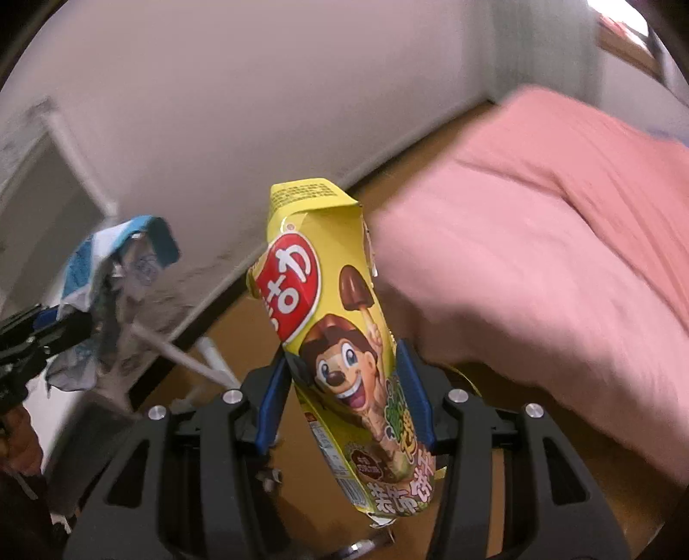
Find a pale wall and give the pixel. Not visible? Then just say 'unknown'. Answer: 259,86
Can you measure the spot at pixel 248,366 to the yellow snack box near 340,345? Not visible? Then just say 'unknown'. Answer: 884 mm.
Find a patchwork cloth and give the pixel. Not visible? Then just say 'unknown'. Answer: unknown
